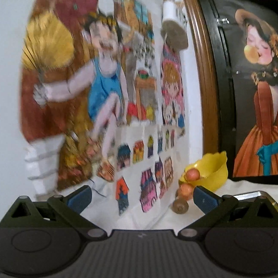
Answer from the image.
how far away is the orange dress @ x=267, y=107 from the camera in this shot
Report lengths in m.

0.77

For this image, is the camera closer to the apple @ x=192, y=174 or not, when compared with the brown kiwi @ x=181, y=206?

no

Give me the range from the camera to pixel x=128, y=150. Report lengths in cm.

33

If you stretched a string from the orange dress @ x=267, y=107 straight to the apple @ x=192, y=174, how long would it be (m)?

0.74

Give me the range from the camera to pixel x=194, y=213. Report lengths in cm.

47

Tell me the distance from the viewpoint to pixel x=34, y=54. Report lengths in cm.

15

